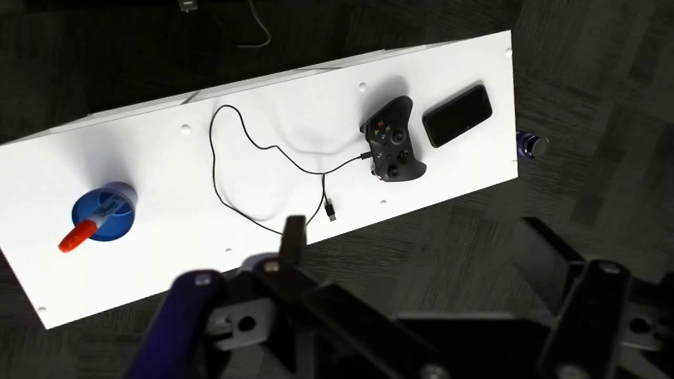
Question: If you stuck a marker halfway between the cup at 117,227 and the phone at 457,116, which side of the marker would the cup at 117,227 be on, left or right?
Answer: left

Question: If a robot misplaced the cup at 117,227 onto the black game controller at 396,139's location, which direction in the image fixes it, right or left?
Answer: left

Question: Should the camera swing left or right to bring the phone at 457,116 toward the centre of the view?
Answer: right

